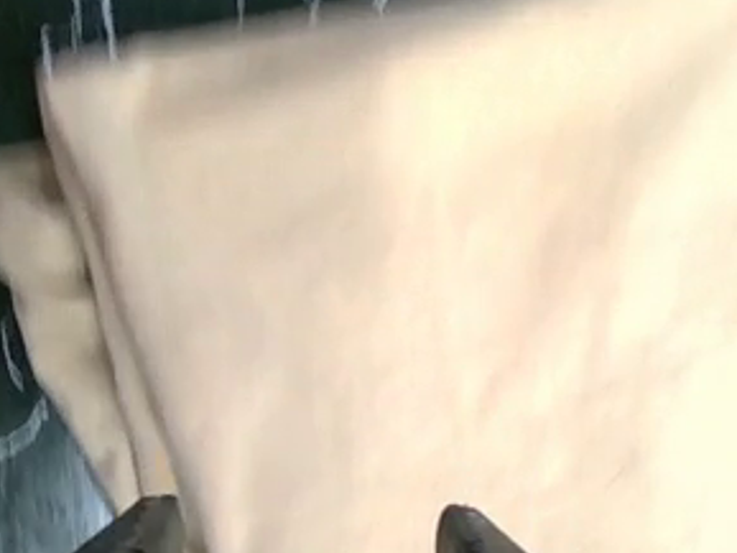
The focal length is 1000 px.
Give the 3D distance separating the spot at pixel (350, 281) and the spot at pixel (529, 3).
Answer: 7.9 cm
Give me the range from the camera to the spot at pixel (455, 243).
Answer: 24.6 cm
am i right that the spot at pixel (29, 335) is further from camera than the spot at pixel (554, 85)
Answer: no
Length of the straight line joining the spot at pixel (29, 335) and the spot at pixel (455, 243)?
Answer: 10.2 cm
Depth to the spot at pixel (529, 3), please.
Answer: 24.7 cm
Check: the spot at pixel (470, 141) nearer than 10 cm to camera?
Answer: no
